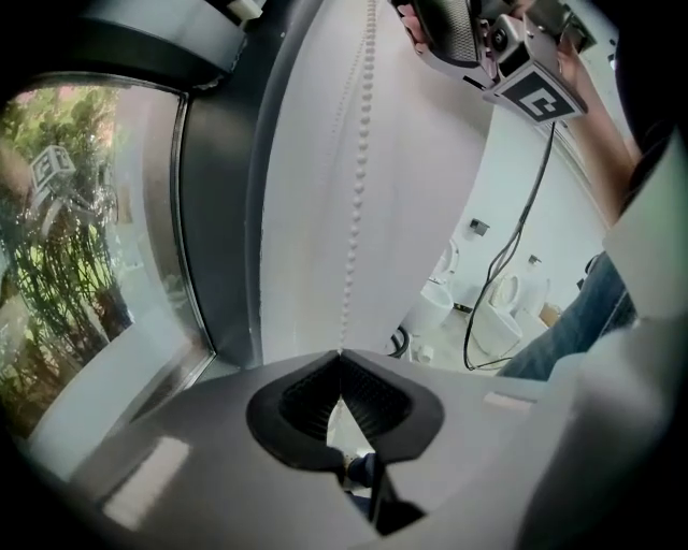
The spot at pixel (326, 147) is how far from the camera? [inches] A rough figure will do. 6 inches
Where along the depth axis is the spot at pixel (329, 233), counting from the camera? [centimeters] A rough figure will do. 19 centimeters
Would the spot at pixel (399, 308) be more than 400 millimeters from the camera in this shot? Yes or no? no
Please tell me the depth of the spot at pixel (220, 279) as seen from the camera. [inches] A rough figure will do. 9 inches
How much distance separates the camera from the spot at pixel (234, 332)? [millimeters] 288 millimeters
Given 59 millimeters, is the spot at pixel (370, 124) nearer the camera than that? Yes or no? no
